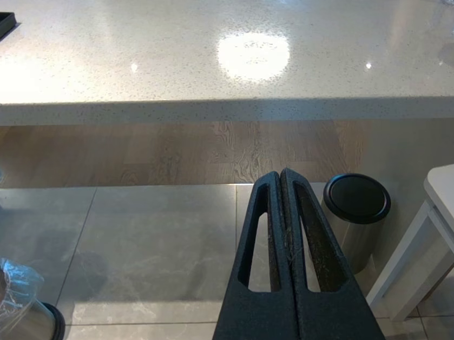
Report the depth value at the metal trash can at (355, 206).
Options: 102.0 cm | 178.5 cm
102.0 cm
